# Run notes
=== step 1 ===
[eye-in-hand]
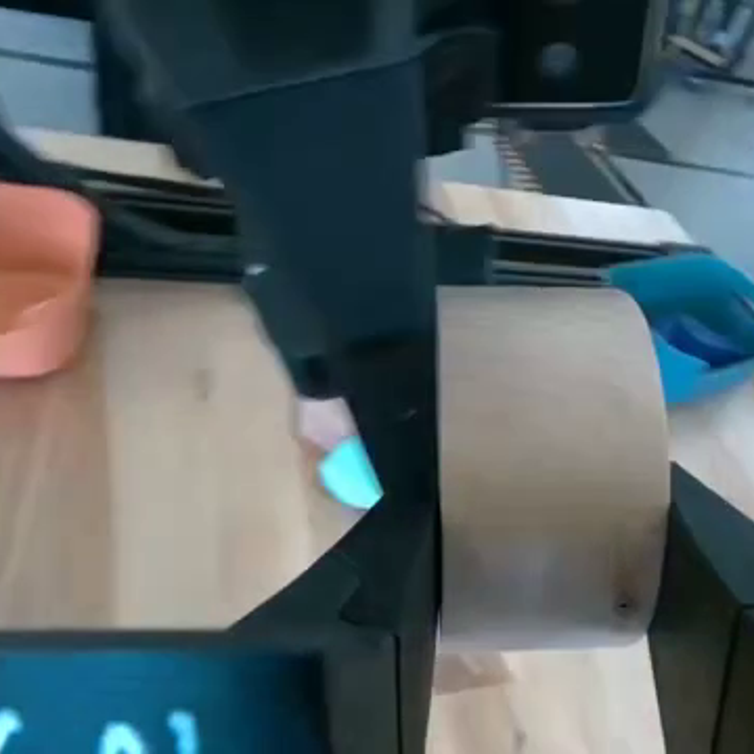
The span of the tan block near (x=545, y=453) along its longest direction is 2.1 inches.
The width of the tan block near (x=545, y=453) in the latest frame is 1.2 inches.
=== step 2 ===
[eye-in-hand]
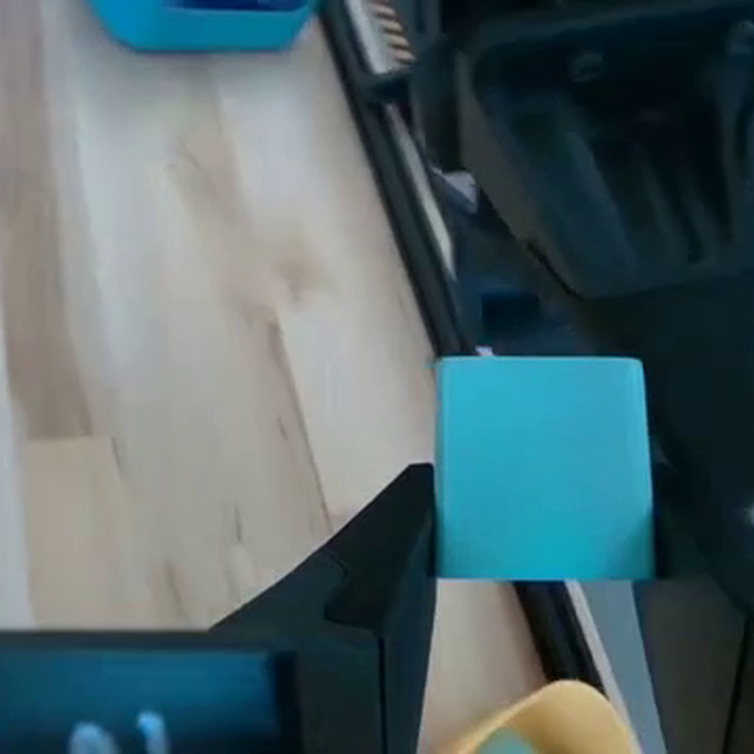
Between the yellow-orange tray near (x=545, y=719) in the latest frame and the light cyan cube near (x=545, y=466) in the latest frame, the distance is 9.9 inches.
